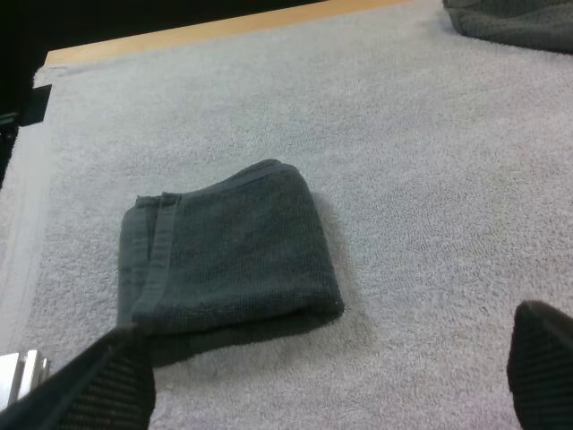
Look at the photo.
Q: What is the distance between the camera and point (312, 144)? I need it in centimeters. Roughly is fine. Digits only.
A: 48
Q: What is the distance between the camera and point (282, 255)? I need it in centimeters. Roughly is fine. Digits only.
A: 36
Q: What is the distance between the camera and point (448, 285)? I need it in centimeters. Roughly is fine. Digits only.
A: 37
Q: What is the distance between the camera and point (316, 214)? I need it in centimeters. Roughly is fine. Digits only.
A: 39
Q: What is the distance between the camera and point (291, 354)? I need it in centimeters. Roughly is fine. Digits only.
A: 34
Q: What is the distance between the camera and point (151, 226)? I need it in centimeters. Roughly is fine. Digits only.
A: 39
